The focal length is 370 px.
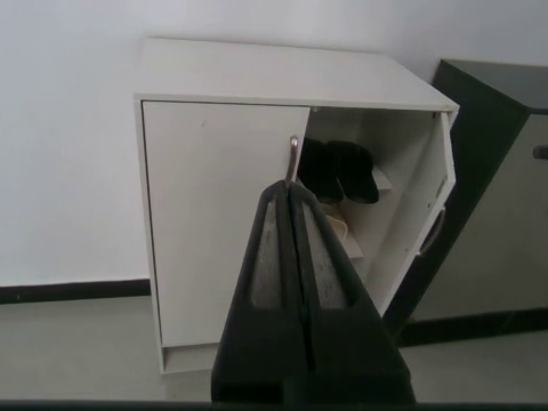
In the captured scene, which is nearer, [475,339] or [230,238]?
[230,238]

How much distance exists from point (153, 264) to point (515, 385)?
3.762 feet

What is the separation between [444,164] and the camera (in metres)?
0.644

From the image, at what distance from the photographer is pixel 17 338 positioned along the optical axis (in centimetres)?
95.7

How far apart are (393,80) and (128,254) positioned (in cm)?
78.5

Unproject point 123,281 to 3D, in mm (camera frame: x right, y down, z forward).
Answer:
(-438, 221, 1063)

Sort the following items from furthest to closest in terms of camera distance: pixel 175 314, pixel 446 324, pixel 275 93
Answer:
pixel 446 324, pixel 175 314, pixel 275 93

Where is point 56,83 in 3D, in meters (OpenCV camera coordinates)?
(-0.425, -0.237, 0.709)

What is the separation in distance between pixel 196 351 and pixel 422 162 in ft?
2.407

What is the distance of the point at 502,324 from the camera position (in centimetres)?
118.9

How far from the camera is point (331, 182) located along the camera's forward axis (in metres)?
0.745

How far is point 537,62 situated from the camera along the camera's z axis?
3.003ft

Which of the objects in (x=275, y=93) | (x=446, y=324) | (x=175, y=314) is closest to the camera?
(x=275, y=93)

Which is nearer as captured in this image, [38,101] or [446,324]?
[38,101]

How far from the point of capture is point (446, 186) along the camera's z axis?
646 millimetres

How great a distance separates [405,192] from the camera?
0.730 metres

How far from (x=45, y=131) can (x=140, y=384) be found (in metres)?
0.651

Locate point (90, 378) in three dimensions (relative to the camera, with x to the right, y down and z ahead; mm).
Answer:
(-466, 440, 917)

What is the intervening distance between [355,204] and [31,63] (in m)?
0.748

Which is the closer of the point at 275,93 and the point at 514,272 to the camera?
the point at 275,93

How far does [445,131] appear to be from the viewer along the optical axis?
62.6 centimetres

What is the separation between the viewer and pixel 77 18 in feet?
2.138

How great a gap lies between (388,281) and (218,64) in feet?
1.826
